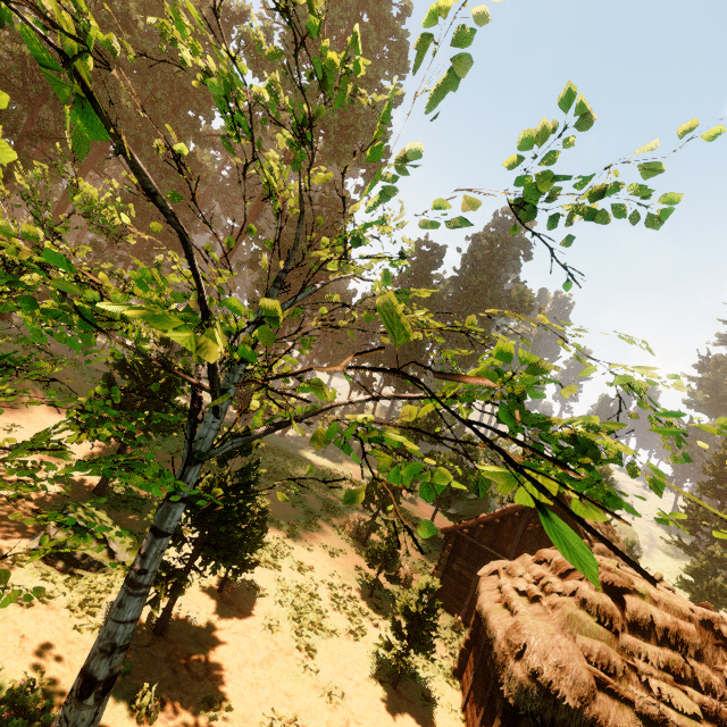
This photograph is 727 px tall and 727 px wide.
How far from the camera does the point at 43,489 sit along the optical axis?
13.0ft

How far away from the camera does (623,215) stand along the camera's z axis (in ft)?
14.1

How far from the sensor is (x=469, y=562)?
60.7ft

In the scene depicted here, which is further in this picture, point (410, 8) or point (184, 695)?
point (410, 8)

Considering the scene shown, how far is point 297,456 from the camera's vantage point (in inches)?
1414

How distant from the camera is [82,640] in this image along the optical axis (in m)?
9.04

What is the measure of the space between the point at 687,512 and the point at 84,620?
58510 mm

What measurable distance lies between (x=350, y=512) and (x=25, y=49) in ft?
112

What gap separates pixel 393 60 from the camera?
127ft

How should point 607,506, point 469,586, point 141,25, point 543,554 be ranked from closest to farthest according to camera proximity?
point 607,506 < point 543,554 < point 469,586 < point 141,25

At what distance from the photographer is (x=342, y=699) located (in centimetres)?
1077

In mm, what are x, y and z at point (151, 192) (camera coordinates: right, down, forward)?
(-2132, -1720, 3658)

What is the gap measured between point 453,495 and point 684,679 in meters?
19.6

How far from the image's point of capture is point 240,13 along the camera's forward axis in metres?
35.4

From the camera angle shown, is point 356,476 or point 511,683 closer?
point 511,683

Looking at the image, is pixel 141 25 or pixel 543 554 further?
pixel 141 25

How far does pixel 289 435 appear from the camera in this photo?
55625 millimetres

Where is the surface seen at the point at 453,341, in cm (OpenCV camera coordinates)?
(1484, -364, 5972)

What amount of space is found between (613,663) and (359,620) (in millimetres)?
9512

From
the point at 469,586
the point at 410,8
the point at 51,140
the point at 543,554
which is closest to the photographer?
the point at 543,554

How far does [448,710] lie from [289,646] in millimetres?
5638

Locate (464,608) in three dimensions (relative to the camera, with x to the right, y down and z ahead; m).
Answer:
(4.93, 12.02, 17.84)

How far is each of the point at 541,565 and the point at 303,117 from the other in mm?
14846
